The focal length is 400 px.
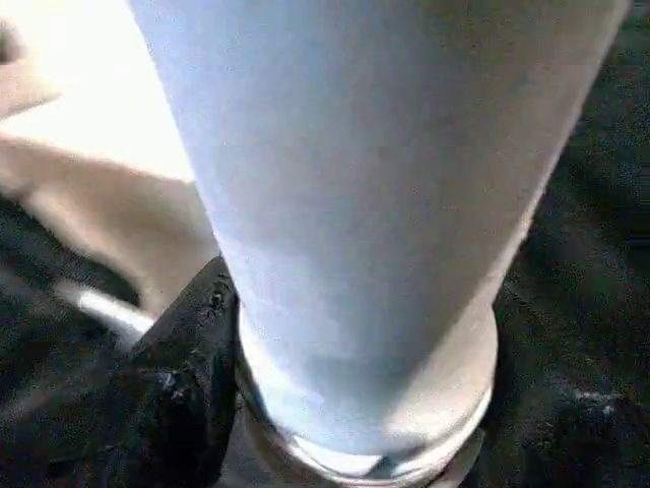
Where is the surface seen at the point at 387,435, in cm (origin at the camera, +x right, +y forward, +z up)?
(1.1, 7.4, -3.5)

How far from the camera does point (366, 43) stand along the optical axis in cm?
3.6

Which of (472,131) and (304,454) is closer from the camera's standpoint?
(472,131)

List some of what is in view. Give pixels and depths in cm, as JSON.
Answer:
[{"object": "leg", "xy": [377, 204], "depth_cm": 4.6}]

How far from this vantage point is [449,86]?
1.52 inches

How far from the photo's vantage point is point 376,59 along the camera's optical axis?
0.120 feet

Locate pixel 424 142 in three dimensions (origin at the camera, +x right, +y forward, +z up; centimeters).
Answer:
(1.0, 4.2, 1.1)

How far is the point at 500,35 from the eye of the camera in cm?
3.6

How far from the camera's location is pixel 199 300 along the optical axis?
3.14 inches

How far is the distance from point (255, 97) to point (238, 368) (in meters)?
0.058

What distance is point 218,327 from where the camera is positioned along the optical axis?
7.6 cm

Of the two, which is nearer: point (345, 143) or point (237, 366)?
point (345, 143)

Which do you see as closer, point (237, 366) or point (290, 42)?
point (290, 42)

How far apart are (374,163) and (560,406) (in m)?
0.050

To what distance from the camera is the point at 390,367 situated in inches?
2.52

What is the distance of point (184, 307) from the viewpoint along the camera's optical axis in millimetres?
78

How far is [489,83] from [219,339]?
2.41 inches

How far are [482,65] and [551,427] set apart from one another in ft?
0.186
